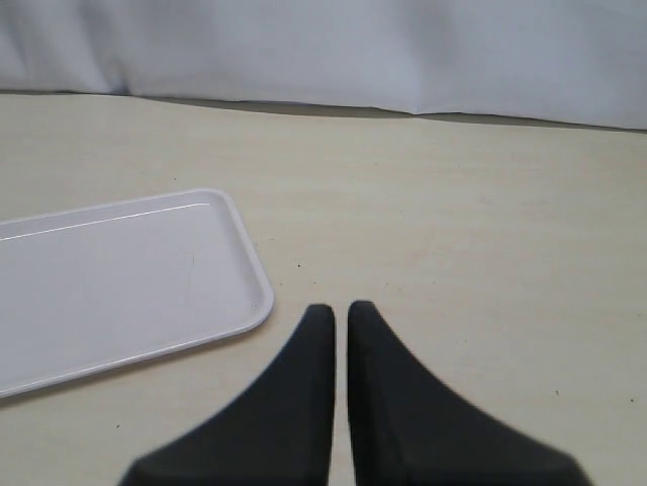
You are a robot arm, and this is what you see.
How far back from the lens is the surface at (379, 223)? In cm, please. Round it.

Roughly 47 centimetres from the viewpoint.

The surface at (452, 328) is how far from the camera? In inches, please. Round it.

I'd estimate 14 inches.

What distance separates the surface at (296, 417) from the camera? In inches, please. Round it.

The surface at (296, 417) sits about 3 inches away.

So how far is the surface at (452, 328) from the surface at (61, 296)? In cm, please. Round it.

~29 centimetres

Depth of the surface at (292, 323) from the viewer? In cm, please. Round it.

35 centimetres from the camera.

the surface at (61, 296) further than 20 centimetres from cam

yes

